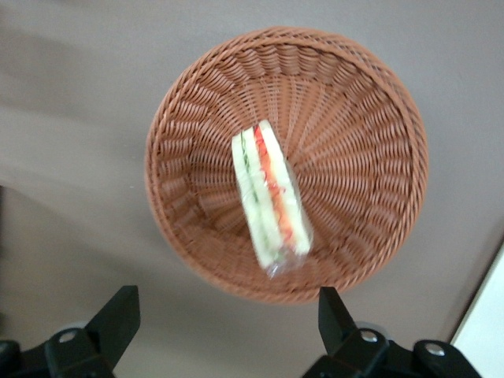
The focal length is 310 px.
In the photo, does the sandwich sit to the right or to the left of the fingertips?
right
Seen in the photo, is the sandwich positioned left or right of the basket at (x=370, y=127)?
left
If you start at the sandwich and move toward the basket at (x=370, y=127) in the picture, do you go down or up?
up
